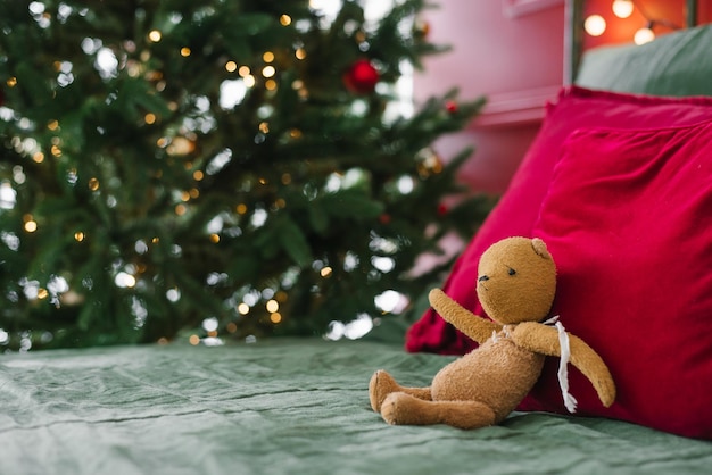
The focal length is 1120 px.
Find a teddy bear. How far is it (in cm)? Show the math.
Position in the image: (498, 348)
Edges: (389, 423), (555, 291)
Size in the image = √((555 - 389)² + (423 - 291)²) = 212 px
Physical size ≈ 20.1 cm
Distance = focal length × physical size / size in the image = 1120 × 20.1 / 212 = 106.2 cm
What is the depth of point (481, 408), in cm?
102.7
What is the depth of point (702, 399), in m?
0.989
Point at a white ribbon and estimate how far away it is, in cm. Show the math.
Position in the image: (563, 364)
Edges: (556, 315), (570, 411)
Size in the image = √((570 - 556)² + (411 - 315)²) = 97 px
Physical size ≈ 8.9 cm
Distance = focal length × physical size / size in the image = 1120 × 8.9 / 97 = 102.8 cm
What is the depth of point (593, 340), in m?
1.055
